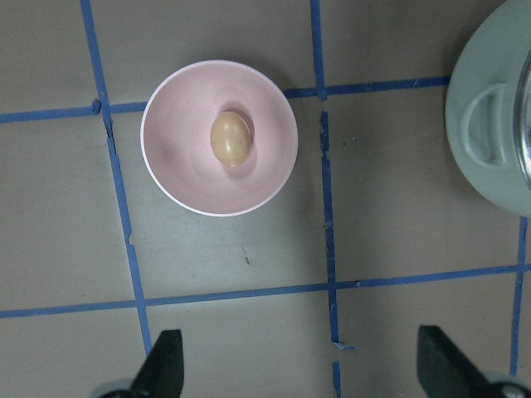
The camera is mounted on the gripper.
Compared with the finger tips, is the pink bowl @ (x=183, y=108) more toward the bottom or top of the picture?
top
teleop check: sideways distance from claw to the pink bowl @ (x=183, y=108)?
10.3 centimetres left
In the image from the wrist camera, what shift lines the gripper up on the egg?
5.3 centimetres left; 10.0 centimetres up
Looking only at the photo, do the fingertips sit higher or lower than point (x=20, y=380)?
higher
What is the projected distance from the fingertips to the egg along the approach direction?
24.3 centimetres
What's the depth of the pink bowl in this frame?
40.5 centimetres
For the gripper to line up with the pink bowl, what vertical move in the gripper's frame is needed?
12.6 centimetres up
